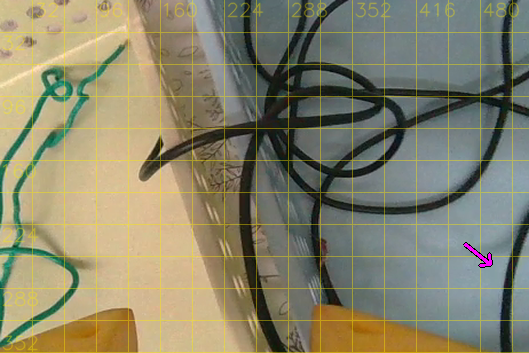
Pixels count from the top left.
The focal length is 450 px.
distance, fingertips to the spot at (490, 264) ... 14.0 cm.
